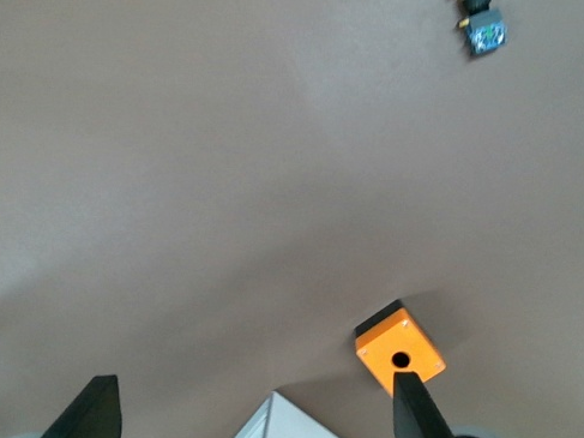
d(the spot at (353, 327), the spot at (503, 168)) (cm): 26.6
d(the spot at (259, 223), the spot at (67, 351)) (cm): 33.4
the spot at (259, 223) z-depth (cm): 58.2
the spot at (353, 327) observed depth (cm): 59.9
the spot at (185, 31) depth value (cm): 54.0
